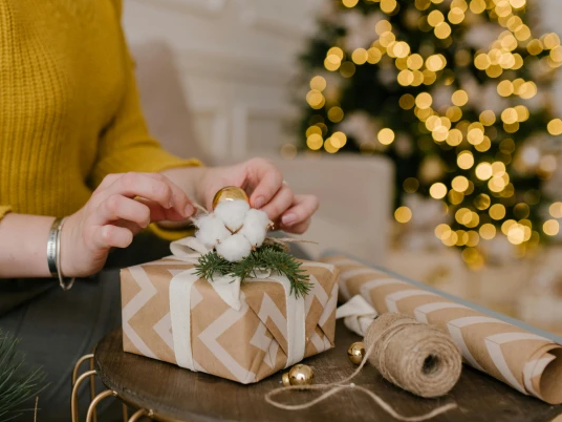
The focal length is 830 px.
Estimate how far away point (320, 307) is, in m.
0.84
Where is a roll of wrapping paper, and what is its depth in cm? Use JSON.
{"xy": [471, 333], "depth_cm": 79.0}
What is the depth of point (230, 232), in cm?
81.5
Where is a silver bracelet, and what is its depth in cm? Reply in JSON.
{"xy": [56, 253], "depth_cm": 88.6}
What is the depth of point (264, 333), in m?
0.77
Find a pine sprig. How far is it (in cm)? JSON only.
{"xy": [257, 265], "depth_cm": 79.3}
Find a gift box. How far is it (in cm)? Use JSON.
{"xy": [223, 325], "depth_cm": 75.9}
